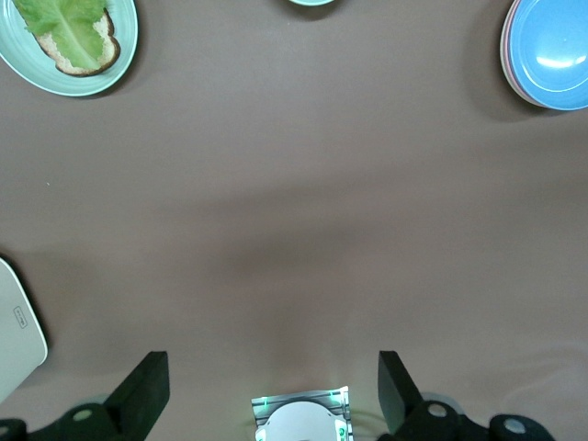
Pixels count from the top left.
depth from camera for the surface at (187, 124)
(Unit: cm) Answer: 54.0 cm
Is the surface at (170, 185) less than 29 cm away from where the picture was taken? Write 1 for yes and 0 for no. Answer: 0
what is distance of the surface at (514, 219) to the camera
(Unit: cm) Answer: 61.3 cm
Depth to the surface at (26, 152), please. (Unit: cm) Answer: 54.0 cm
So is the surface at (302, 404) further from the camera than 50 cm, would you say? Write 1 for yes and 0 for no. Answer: 1
